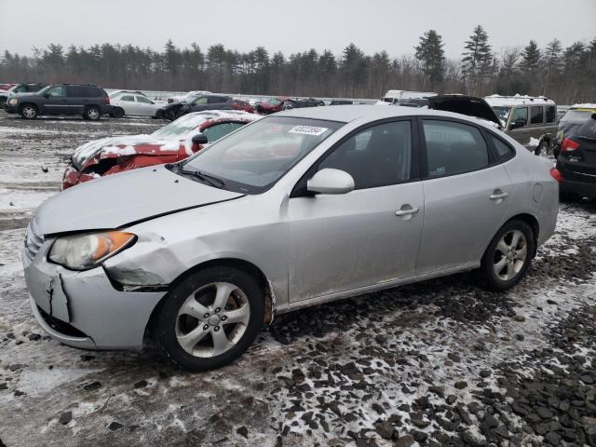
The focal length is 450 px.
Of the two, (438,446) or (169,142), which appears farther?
(169,142)

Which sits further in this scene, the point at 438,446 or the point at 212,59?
the point at 212,59

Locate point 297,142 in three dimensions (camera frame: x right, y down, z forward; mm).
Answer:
(-3, -599, 3340)

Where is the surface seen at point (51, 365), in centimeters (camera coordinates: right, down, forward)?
(-154, 89, 282)

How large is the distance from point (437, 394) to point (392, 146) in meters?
1.79

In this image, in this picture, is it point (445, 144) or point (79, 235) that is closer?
point (79, 235)

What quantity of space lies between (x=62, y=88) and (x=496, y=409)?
2388 centimetres

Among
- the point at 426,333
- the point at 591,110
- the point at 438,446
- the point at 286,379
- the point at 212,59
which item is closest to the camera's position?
the point at 438,446

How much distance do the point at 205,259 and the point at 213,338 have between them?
543 millimetres

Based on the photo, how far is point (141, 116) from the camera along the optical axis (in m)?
28.5

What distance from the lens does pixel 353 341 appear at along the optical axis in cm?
325

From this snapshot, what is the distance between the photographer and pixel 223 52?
260ft

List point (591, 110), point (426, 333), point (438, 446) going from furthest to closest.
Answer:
point (591, 110) > point (426, 333) > point (438, 446)

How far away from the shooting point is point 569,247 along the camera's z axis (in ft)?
18.6

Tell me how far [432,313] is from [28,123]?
21154 millimetres

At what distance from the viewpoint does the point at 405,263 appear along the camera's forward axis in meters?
3.46

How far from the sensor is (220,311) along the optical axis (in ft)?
8.96

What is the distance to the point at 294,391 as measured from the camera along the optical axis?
8.76 ft

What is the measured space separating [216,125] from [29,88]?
2153 cm

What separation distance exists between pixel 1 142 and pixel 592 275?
586 inches

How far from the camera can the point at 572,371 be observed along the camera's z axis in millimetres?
3018

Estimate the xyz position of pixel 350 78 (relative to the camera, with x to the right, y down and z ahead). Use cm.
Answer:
(893, -2458, 7625)

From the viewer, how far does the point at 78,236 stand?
2549 mm
